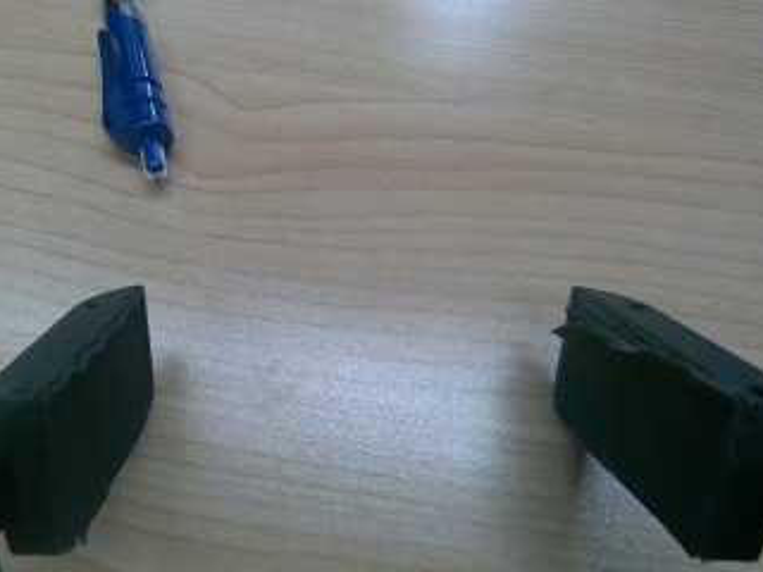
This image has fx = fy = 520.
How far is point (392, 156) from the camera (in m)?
0.132
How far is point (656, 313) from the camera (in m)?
0.078
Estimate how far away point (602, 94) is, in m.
0.143
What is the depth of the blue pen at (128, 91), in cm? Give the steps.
True size ~ 1.5 cm
Edges: (102, 96), (161, 85)
Apparent size = sqrt((161 - 102)**2 + (96 - 85)**2) = 60 px
Distance from the camera = focal length * true size / apparent size = 520 * 1.5 / 60 = 13.0 cm
